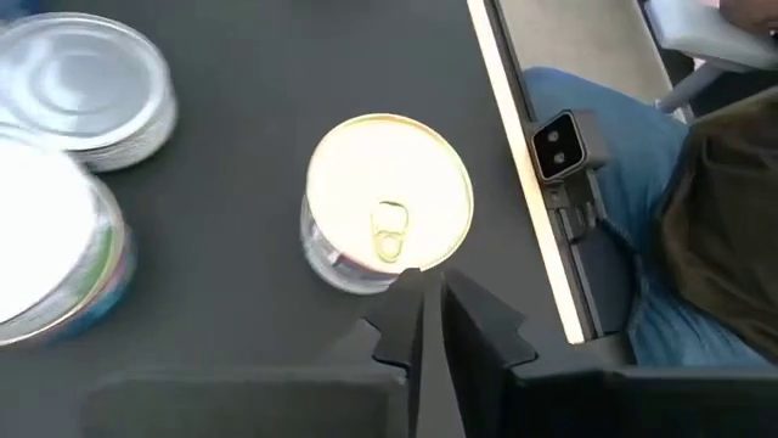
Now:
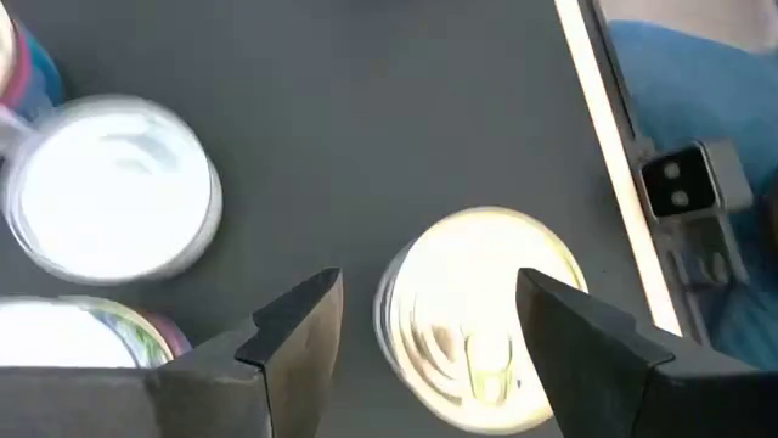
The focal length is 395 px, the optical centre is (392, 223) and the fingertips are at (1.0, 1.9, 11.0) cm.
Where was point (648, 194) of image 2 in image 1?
[538, 157]
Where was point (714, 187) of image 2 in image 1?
[581, 145]
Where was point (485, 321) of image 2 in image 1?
[390, 193]
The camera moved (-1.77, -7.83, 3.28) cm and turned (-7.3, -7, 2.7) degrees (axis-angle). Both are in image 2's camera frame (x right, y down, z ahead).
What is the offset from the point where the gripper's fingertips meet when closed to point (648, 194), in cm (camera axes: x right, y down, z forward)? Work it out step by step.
Same point in image 1: (538, 157)
Lens distortion: small
Corrected for the turn = (538, 157) rotated by (7.3, 7, -2.7) degrees = (597, 90)
Shift in y = 90 - 194 = -104 px
Pixels from centre = 90 - 223 = -133 px
Depth = (focal length * move down - pixels from centre * move ahead) / shift = (395 * (-7.83) - (-133) * 3.28) / (-104) = (-3092.85 - (-436.24)) / (-104) = -2656.61 / (-104) = 25.5 cm
Right of the camera ~ 16.7 cm
Down from the camera ~ -1.9 cm
From the fingertips = (right, down, depth) - fingertips = (16.7, -1.9, 25.5) - (1.0, 1.9, 11.0) = (15.7, -3.8, 14.5) cm
Between the fingers? no
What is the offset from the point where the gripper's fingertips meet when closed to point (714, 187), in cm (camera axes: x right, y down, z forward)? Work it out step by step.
Same point in image 1: (581, 145)
Lens distortion: small
Corrected for the turn = (581, 145) rotated by (7.3, 7, -2.7) degrees = (647, 72)
Shift in y = 72 - 187 = -115 px
Pixels from centre = 72 - 223 = -151 px
Depth = (focal length * move down - pixels from centre * move ahead) / shift = (395 * (-7.83) - (-151) * 3.28) / (-115) = (-3092.85 - (-495.28)) / (-115) = -2597.57 / (-115) = 22.6 cm
Right of the camera ~ 18.7 cm
Down from the camera ~ -2.1 cm
From the fingertips = (right, down, depth) - fingertips = (18.7, -2.1, 22.6) - (1.0, 1.9, 11.0) = (17.7, -4.0, 11.6) cm
Between the fingers? no
